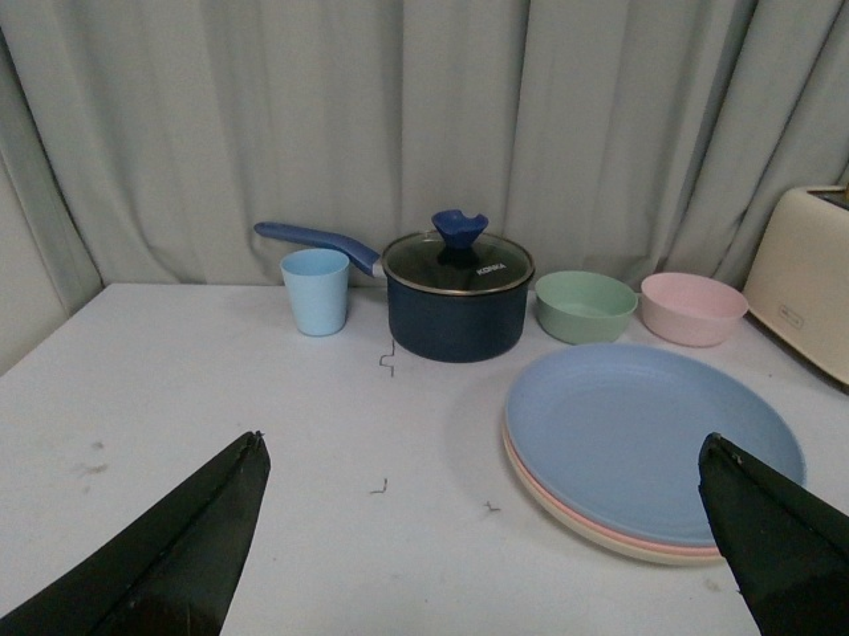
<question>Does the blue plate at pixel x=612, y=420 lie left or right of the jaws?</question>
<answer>Hmm, right.</answer>
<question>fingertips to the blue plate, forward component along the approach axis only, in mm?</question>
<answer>About 296 mm, forward only.</answer>
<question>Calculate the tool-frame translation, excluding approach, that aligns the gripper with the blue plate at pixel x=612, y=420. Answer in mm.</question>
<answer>It's 163 mm right and 246 mm down.</answer>
